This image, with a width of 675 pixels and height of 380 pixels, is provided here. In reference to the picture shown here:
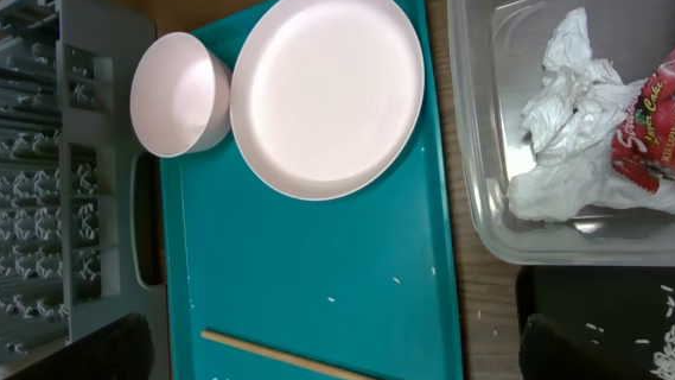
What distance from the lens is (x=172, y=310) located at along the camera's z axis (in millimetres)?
411

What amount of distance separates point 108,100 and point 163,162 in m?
0.082

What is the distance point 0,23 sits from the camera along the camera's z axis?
1.443 feet

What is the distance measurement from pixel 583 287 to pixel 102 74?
47.2 cm

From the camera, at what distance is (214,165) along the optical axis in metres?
0.406

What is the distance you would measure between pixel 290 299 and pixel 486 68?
0.259 meters

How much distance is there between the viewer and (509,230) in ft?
0.892

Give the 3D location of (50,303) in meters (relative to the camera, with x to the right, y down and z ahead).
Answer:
(-0.379, 0.150, 0.500)

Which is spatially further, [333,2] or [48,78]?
[48,78]

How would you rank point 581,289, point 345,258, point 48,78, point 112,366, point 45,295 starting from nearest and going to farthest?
point 112,366, point 581,289, point 345,258, point 48,78, point 45,295

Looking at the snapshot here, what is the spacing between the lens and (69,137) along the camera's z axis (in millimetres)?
363

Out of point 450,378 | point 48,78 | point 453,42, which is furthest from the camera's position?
point 48,78

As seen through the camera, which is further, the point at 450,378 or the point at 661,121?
the point at 450,378

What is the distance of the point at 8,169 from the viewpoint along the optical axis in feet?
1.760

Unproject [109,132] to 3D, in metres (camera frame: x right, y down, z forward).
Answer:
(-0.237, -0.060, 0.398)

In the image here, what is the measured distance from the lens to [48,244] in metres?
0.510

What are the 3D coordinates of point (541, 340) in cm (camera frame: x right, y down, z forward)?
(4.6, 3.4, 8.6)

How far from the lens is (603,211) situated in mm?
251

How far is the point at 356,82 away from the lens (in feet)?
1.090

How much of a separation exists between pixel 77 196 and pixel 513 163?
1.276 ft

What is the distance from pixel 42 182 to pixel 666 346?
66.3 cm

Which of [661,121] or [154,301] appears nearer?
[661,121]

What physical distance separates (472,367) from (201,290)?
0.279 m
